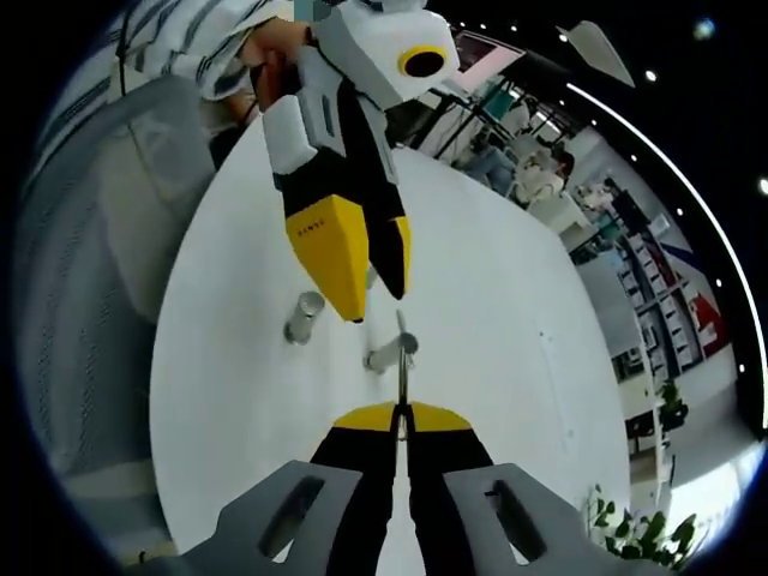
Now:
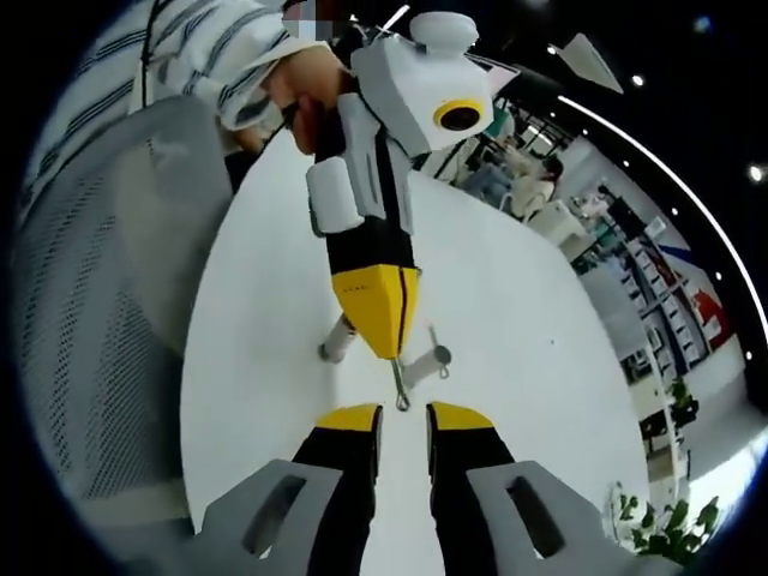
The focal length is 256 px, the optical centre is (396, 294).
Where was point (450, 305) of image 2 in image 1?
[433, 289]
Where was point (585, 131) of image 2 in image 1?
[593, 121]
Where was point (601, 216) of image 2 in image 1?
[605, 208]
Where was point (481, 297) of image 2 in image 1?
[468, 282]
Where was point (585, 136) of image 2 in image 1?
[593, 126]
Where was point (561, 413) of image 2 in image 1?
[544, 409]
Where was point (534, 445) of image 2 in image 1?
[512, 442]
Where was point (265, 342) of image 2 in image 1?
[233, 323]
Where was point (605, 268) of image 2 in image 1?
[605, 260]
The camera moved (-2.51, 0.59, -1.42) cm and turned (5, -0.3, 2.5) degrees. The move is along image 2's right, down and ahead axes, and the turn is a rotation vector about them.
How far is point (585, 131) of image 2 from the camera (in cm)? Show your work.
In image 1: (593, 121)
Lens distortion: too large to triangulate
Depth by eye ≈ 348.9 cm
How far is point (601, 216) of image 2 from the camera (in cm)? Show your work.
In image 1: (605, 208)
Lens distortion: too large to triangulate
Depth by eye ≈ 309.8 cm
